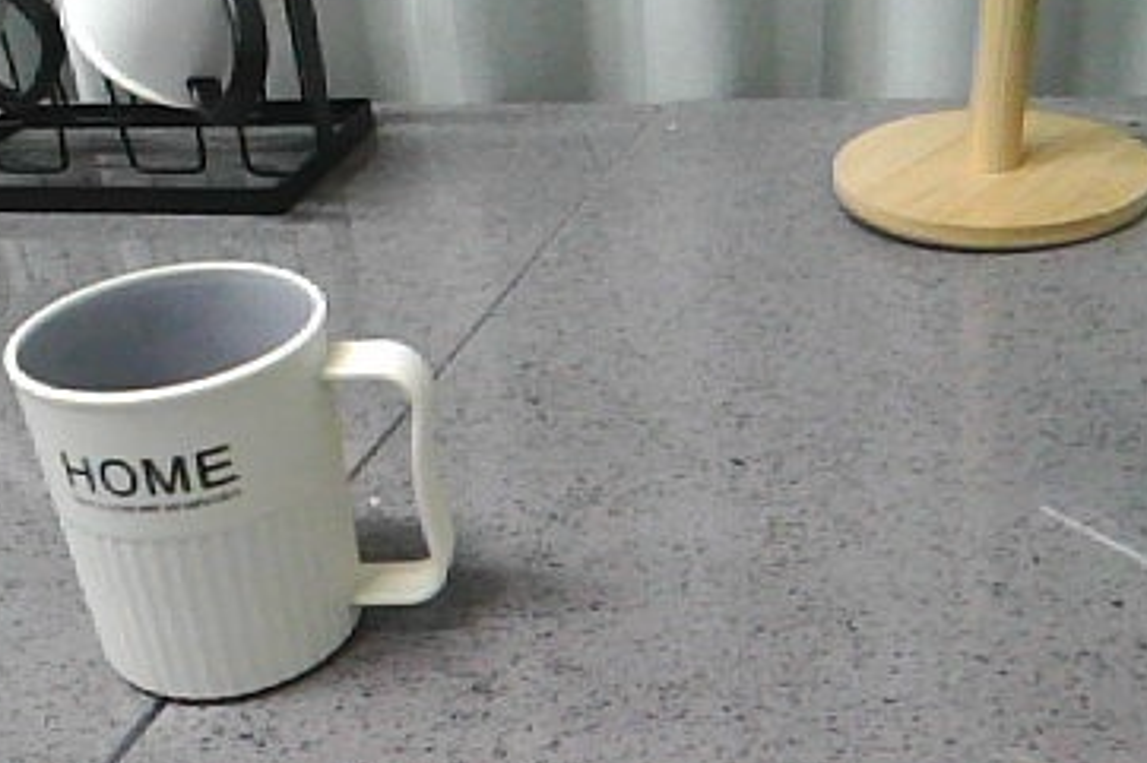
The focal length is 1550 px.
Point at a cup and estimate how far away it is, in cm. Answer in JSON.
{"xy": [261, 596], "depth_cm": 38.5}
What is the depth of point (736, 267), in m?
0.60
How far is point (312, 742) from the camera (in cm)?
38.8
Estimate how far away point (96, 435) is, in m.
0.35
